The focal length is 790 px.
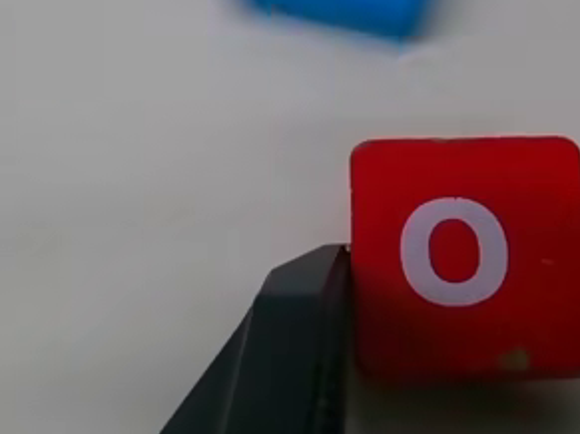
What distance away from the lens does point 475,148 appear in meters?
0.099

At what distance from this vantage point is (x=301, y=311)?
77 mm

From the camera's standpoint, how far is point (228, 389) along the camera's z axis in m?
0.071

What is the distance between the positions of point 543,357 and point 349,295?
2.4 centimetres

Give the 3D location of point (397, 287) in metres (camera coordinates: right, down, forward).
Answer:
(0.013, 0.009, 0.094)

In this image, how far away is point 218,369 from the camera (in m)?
0.073

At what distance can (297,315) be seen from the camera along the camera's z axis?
0.251 feet

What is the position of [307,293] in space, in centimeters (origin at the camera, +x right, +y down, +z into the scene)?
(0.2, 0.8, 8.1)

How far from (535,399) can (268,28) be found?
71 mm

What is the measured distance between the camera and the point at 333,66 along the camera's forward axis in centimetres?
12.6

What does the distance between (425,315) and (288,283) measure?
0.75 inches

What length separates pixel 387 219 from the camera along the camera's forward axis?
0.316 feet

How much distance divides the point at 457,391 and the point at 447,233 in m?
0.022

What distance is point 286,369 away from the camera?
2.77 inches

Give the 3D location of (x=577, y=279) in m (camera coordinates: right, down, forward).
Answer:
(0.035, 0.008, 0.091)

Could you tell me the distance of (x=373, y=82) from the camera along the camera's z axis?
124 millimetres
